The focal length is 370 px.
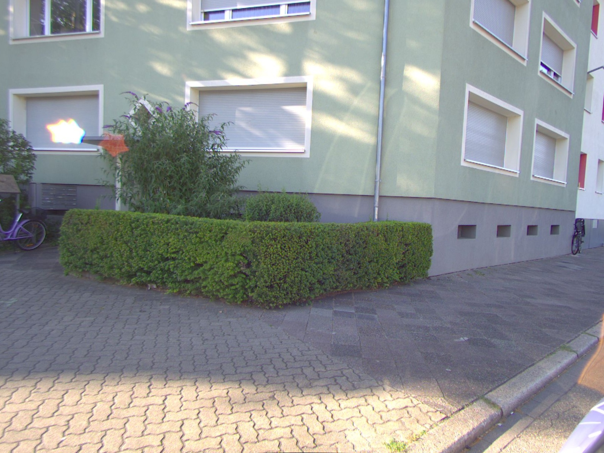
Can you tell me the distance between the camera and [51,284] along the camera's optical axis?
209 inches

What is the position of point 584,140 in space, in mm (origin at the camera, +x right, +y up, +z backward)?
(10168, 2972, -13428)

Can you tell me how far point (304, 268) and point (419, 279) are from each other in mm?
3201

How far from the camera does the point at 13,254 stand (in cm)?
747

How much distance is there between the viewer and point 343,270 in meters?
5.66

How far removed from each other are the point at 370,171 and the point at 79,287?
5.63 m

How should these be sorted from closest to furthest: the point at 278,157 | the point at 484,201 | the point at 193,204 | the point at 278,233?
the point at 278,233, the point at 193,204, the point at 278,157, the point at 484,201

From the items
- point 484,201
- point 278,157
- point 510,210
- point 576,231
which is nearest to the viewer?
point 278,157

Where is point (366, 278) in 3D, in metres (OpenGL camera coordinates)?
(1.13, -0.86, -6.55)

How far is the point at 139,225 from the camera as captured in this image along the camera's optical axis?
528 cm

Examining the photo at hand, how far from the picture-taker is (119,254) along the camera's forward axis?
5386 millimetres

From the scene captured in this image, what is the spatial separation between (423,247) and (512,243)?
183 inches

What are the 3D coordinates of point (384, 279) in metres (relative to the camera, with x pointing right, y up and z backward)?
(1.42, -0.87, -6.44)

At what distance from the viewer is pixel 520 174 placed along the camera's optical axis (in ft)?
33.1

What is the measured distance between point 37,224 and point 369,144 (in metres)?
7.24

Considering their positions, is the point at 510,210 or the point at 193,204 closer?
the point at 193,204

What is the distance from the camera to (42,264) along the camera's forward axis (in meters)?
6.69

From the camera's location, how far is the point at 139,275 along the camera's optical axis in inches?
214

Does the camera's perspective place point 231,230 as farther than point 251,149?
No

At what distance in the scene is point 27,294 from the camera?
4.88 metres

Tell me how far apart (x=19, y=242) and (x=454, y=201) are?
9.21m

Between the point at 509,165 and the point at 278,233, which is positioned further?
the point at 509,165

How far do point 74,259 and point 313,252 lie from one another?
364cm
